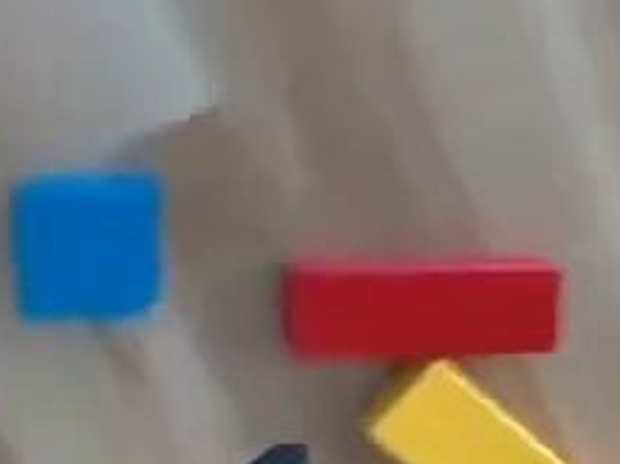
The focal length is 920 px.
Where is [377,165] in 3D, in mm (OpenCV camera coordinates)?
(19, -18, 252)

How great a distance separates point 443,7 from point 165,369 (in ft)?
0.402

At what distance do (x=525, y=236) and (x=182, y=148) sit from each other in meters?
0.098

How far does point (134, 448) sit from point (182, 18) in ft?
0.373

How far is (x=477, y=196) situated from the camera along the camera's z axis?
0.258 metres

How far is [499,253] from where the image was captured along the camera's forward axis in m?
0.261

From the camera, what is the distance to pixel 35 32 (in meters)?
0.237

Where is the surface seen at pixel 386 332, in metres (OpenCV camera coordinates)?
(0.021, 0.027, 0.243)

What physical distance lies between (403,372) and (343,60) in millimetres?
87

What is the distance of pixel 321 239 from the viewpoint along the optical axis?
253 mm

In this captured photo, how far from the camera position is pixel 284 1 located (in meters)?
0.244

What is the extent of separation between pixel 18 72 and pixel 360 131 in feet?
0.281

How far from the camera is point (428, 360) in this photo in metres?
0.251

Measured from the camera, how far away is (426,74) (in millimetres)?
251

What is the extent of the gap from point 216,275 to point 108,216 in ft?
0.149

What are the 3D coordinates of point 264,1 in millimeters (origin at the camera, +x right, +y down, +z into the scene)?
(-10, -58, 243)

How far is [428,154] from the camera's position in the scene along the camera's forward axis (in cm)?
25.4

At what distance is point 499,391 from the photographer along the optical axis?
0.876 feet
